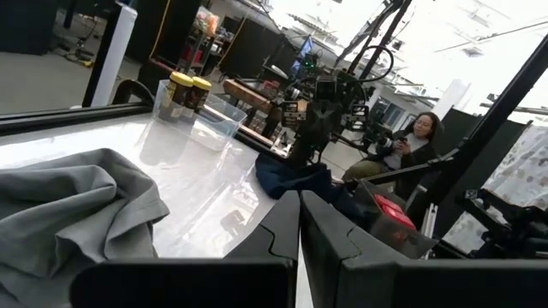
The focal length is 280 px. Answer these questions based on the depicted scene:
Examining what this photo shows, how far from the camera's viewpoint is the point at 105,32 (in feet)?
6.429

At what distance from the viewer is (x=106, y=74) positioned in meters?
2.075

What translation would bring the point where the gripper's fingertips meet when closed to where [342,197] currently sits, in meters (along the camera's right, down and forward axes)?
(0.135, 0.069, 0.490)

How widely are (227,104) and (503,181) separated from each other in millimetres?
2991

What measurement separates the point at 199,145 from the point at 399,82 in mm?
4568

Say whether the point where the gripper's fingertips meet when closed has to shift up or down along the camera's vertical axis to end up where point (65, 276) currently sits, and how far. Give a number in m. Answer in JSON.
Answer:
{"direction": "down", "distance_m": 0.076}

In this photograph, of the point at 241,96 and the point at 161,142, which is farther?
the point at 241,96

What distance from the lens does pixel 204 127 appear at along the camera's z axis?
712mm

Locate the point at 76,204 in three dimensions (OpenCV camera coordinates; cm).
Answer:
(-15.3, 3.6, 21.1)

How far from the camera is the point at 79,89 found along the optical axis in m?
2.570

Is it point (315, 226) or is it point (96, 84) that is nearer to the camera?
point (315, 226)

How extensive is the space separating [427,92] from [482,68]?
0.757m

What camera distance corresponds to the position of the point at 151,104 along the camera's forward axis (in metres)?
0.627

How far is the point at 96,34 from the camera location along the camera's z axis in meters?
3.985

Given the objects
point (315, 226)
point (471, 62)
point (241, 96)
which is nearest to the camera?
point (315, 226)

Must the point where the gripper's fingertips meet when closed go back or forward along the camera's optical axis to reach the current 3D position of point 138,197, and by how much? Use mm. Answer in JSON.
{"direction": "forward", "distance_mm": 136}

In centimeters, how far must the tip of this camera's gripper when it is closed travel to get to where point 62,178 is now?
21.4

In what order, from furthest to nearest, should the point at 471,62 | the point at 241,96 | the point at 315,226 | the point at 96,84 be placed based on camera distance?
the point at 471,62 > the point at 96,84 > the point at 241,96 > the point at 315,226

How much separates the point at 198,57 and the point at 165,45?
4.052 feet

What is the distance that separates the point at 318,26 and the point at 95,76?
11.262 feet

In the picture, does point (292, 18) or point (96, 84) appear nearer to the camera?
point (96, 84)

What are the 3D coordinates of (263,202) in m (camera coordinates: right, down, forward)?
(-0.023, 0.085, 0.518)

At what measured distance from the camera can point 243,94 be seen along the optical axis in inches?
68.73

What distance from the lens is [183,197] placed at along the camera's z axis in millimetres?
413

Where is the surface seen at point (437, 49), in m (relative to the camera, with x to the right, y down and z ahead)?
(2.442, -1.621, 4.139)

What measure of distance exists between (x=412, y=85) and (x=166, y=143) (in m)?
4.662

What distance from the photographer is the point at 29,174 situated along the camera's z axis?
0.213m
